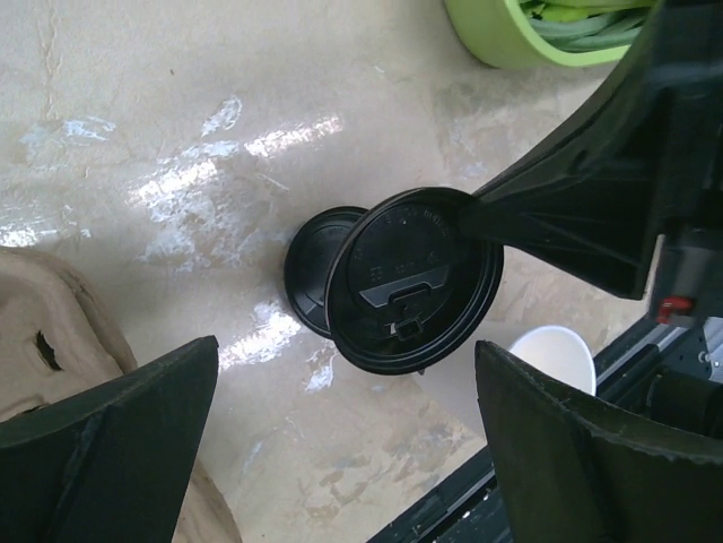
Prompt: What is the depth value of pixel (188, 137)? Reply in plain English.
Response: Estimated at 26.7 cm.

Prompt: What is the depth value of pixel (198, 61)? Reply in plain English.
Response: Estimated at 26.6 cm.

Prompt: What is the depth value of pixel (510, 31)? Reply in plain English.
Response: Estimated at 28.1 cm.

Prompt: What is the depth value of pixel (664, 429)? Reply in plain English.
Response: Estimated at 7.7 cm.

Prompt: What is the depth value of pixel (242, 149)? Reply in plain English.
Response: Estimated at 28.1 cm.

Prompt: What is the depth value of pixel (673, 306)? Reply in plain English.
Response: Estimated at 14.3 cm.

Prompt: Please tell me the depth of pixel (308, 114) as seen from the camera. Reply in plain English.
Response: I'd say 29.8 cm.

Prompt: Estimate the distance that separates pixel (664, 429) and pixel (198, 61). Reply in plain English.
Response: Just about 29.1 cm.

